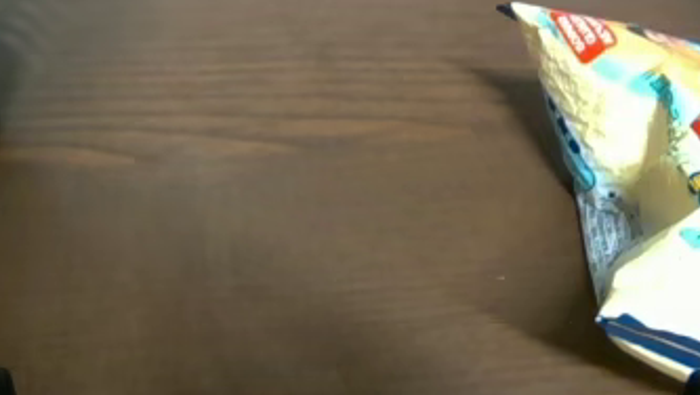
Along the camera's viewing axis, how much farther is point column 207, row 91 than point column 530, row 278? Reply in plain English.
Point column 207, row 91 sits 69mm further back.
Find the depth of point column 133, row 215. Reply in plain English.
Its depth is about 288mm.
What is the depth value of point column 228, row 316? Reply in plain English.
Its depth is about 257mm.
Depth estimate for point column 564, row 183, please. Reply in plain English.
That's 310mm.
